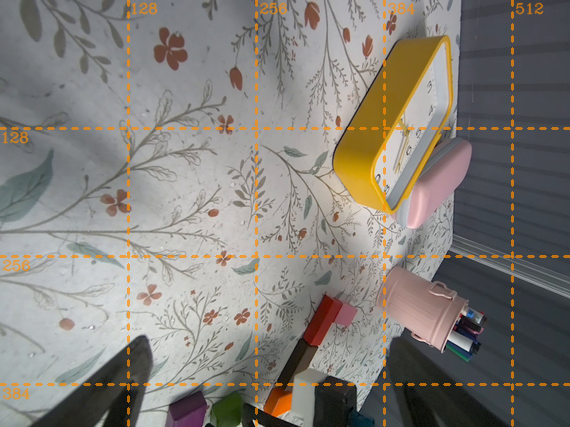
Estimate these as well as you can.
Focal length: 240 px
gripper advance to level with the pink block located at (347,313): 0.179 meters
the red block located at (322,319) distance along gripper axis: 0.150 meters
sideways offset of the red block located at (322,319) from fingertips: 0.064 meters to the right
